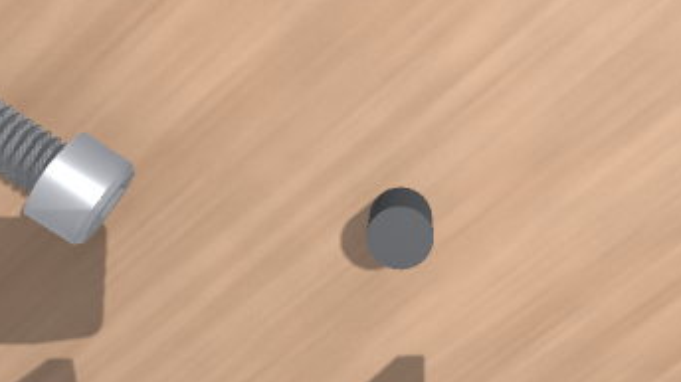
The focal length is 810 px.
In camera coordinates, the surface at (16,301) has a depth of 232 millimeters.
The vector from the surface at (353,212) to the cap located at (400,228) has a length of 21 millimeters.
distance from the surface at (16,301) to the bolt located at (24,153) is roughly 54 millimeters
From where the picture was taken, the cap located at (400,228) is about 199 millimeters away.
